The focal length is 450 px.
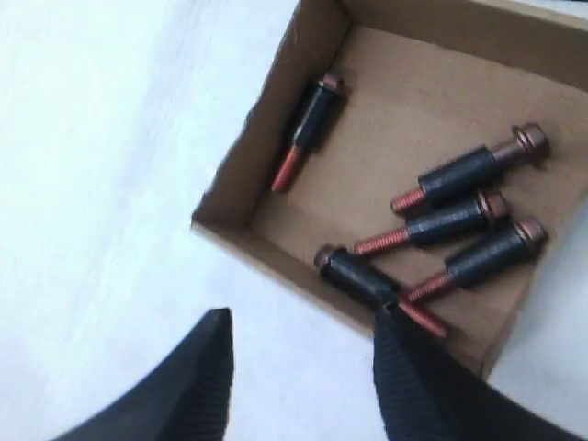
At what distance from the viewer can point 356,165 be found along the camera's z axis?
10.14 inches

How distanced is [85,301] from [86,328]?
0.018 meters

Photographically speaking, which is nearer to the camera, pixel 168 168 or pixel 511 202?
pixel 511 202

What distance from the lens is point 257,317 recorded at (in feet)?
0.886

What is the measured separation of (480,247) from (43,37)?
0.380 meters

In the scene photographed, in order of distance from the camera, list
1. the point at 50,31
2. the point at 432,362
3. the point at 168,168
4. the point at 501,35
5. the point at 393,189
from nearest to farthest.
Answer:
1. the point at 432,362
2. the point at 501,35
3. the point at 393,189
4. the point at 168,168
5. the point at 50,31

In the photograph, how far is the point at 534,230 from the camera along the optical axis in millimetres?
201

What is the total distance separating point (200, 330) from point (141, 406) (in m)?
0.026

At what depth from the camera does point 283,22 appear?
28.9cm

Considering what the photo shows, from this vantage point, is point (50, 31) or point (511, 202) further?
point (50, 31)

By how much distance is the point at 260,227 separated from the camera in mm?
274

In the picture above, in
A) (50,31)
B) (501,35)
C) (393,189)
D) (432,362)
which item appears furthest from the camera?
(50,31)

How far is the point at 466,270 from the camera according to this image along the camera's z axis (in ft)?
0.701

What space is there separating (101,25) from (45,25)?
6.7cm

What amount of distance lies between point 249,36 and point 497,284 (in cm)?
21.2

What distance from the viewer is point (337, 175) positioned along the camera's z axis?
0.856ft

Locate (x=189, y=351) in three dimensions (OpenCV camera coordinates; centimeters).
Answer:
(-2.3, 3.1, 9.2)

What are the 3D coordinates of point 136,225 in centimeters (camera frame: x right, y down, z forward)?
(-11.4, 1.7, 31.4)

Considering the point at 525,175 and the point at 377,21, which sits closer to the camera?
the point at 525,175

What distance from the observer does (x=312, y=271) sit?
0.247 meters

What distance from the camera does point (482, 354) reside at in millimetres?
220

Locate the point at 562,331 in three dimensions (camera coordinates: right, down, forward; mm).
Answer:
(122, 60, 211)

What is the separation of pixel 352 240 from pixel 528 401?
0.114 m
